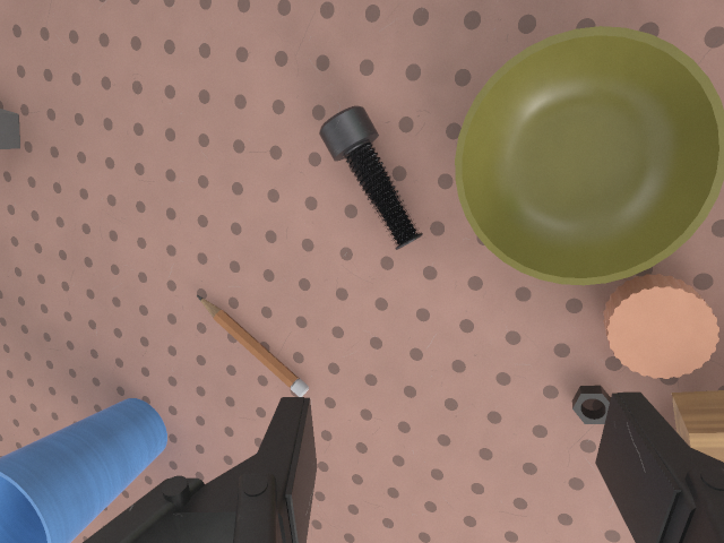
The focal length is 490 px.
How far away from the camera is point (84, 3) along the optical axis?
28.6cm

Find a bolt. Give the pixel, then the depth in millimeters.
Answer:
(358,149), 228 millimeters

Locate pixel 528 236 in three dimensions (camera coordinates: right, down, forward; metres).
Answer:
(0.075, -0.015, 0.213)

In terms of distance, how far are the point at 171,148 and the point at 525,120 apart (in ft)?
0.657

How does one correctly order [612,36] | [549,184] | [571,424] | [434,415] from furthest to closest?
[434,415], [571,424], [549,184], [612,36]

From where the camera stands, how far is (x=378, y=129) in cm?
24.0

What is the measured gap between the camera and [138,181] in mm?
305

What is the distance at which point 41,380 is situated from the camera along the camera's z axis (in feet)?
1.292

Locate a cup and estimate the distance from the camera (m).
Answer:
[65,476], 0.281 m

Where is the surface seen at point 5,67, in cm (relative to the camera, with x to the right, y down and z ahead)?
(-23.0, -13.2, 32.2)

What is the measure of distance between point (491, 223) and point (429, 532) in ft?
0.643

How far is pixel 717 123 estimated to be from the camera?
16.6 centimetres

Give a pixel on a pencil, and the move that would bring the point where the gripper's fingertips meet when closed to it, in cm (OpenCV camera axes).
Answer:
(256, 348), offset (-8.7, 0.7, 17.4)

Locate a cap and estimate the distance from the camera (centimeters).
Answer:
(660, 326), 19.6 centimeters

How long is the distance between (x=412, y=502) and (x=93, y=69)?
322 millimetres

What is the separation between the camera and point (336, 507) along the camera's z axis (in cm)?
31.3

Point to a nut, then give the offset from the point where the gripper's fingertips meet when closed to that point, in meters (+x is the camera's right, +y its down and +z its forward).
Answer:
(589,414), offset (0.087, 0.030, 0.111)

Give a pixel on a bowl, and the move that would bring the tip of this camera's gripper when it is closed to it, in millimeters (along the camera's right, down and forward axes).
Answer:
(592, 155), offset (74, -89, 83)

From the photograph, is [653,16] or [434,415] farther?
[434,415]

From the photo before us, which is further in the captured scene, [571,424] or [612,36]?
[571,424]

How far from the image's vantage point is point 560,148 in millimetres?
208

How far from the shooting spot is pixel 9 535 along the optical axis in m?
0.299

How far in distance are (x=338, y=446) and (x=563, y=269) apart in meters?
0.177
